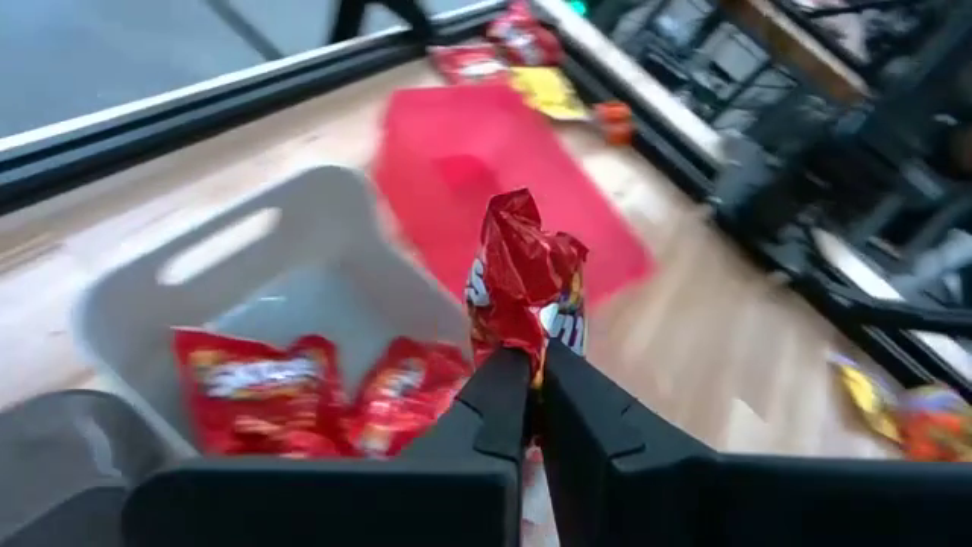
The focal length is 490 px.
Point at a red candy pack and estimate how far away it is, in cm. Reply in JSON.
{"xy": [265, 392], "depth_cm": 22.9}
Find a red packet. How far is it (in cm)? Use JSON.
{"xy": [467, 63], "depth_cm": 48.4}
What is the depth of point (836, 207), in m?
0.481
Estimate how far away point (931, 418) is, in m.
0.472
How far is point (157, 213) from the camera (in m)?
0.275
